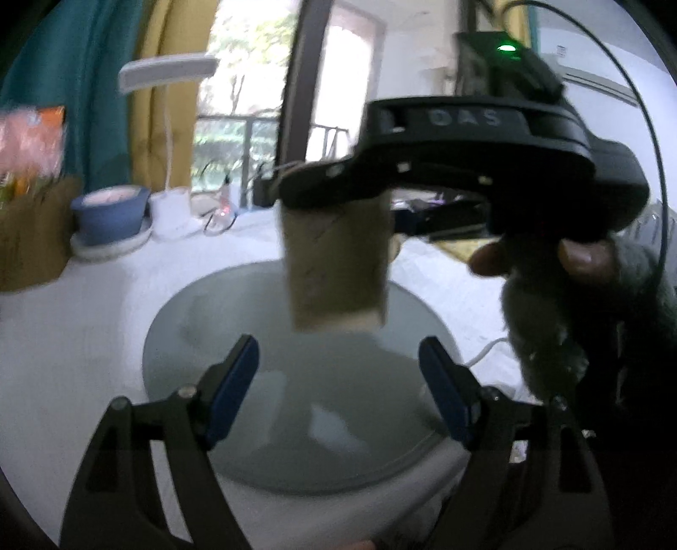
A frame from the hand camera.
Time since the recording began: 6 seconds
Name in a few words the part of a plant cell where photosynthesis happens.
The chloroplast

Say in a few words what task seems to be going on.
Moving a beige object with a gripper

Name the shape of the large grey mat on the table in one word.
Round

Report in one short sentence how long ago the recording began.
The recording began 6 seconds ago.

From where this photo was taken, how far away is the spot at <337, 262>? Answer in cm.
The spot at <337, 262> sits about 12.4 cm away.

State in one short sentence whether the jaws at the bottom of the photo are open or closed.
The jaws are open.

